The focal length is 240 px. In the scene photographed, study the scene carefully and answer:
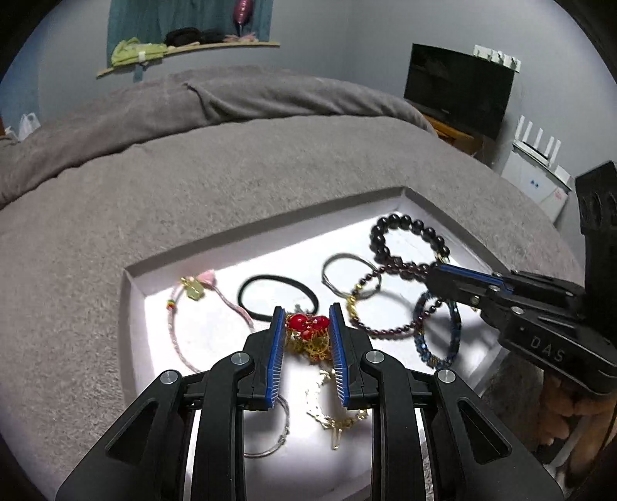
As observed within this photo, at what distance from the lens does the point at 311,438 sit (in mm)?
106

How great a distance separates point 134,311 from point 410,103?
174.7cm

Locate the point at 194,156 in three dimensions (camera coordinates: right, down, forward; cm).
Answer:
(-20.1, -17.3, 35.8)

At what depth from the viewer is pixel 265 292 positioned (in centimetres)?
17.8

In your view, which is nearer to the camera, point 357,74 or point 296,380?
point 296,380

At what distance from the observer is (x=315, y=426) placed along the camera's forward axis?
0.112 m

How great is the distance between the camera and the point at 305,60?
1704mm

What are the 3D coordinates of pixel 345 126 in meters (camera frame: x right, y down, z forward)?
(0.090, -0.312, 0.517)

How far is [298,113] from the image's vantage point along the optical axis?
0.563 m

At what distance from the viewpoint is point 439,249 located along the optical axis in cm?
21.4

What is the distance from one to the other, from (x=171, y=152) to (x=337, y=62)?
2.344 metres

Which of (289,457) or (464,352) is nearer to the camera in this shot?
(289,457)

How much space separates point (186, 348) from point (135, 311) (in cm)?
4.9

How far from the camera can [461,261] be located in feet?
0.694

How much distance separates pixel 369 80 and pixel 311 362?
7.563 feet

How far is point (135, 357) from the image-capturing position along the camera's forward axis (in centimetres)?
11.0

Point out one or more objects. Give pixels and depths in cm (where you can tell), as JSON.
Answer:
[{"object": "bed", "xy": [193, 185], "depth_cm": 28.7}, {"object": "red-bead gold chain", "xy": [309, 328]}]

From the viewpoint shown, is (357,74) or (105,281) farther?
(357,74)
